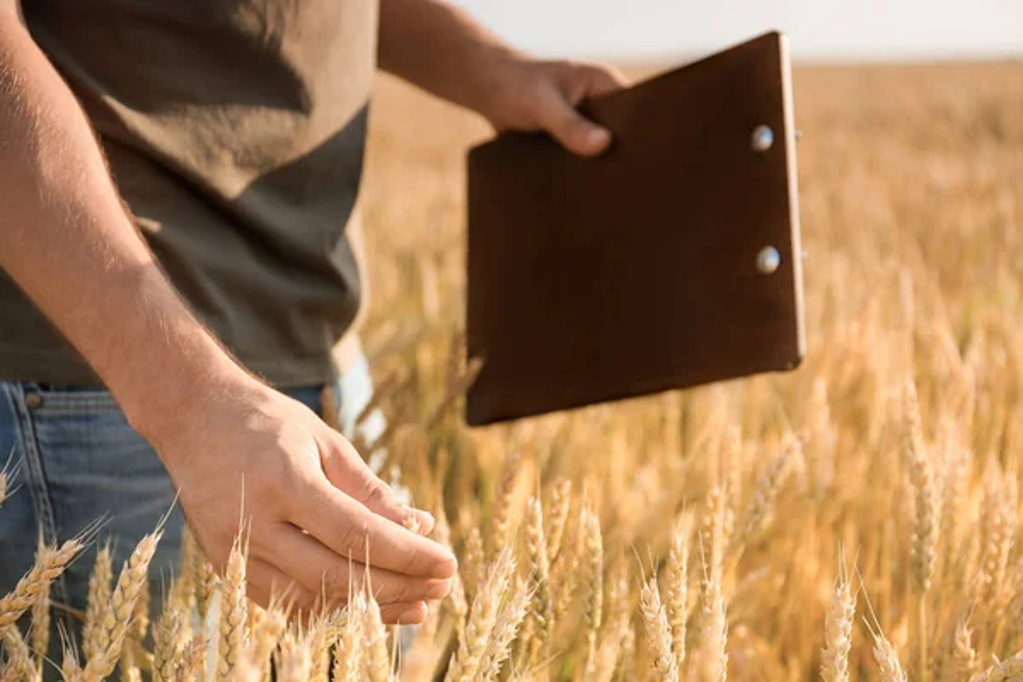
Q1. I need the width of the brown leather clipboard. (in cm)
A1. 21.4

Q2. Of the wheat ear @ (921, 495) and the brown leather clipboard, which one is farther from the camera?
A2. brown leather clipboard

